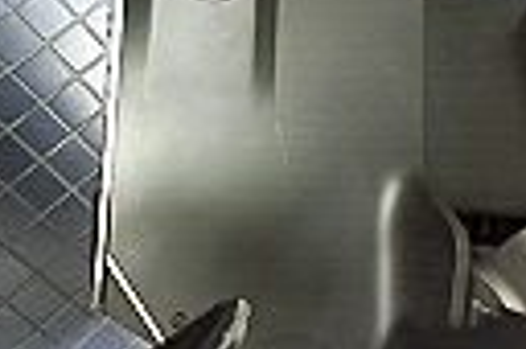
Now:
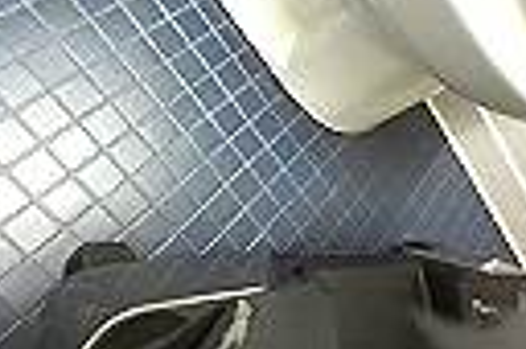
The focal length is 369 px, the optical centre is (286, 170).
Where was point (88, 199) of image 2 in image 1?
out of view
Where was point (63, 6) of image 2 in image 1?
out of view
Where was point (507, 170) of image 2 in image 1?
out of view
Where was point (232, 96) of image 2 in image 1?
out of view
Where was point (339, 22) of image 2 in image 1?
out of view
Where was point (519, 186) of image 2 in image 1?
out of view
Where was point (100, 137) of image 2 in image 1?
out of view
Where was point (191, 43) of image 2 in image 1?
out of view
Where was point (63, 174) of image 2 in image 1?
out of view
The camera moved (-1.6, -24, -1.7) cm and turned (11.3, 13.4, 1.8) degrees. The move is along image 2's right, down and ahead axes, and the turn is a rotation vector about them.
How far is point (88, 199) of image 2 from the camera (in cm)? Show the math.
In image 1: out of view, so can't triangulate
Depth by eye ≈ 50.9 cm
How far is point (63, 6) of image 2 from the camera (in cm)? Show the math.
In image 1: out of view, so can't triangulate
Depth by eye ≈ 52.7 cm
